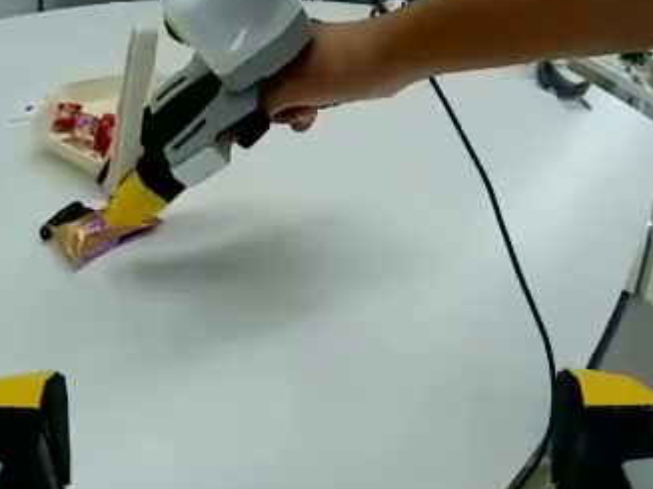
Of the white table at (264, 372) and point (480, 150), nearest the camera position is the white table at (264, 372).
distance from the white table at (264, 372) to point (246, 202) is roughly 17.5 centimeters
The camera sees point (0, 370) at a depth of 19.9 centimeters.
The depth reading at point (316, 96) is 25.6 centimeters.
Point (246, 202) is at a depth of 38.0 centimeters.
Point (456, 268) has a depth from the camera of 37.3 centimeters.
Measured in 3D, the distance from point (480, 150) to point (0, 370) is 61.9 centimeters.
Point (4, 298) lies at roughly 23.5 centimeters from the camera.
